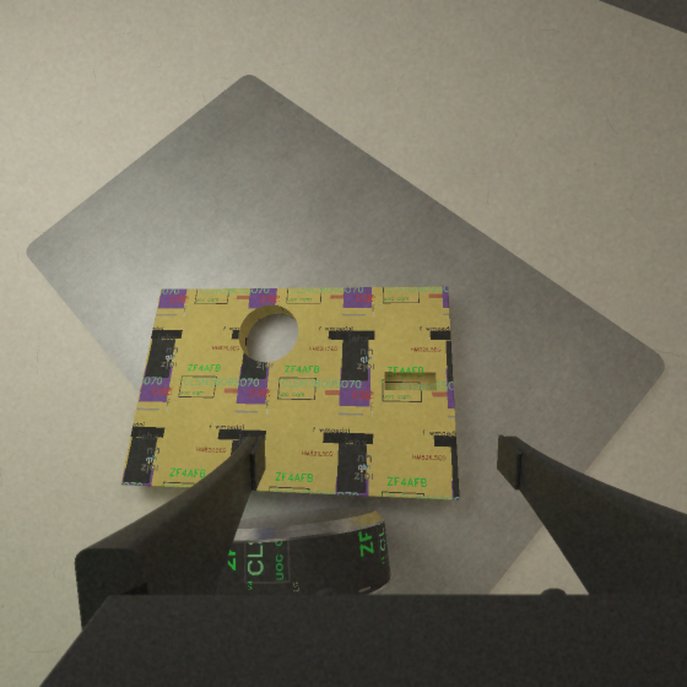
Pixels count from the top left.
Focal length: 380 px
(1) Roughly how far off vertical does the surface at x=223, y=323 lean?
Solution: Roughly 90°.
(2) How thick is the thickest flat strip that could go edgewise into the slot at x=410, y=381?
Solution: Roughly 0.5 in.
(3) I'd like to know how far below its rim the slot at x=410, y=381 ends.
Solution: Roughly 0.3 in.
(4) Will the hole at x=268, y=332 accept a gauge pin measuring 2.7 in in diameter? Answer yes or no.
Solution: No.
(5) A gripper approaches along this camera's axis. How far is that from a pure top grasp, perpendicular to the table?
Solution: Roughly 19°.
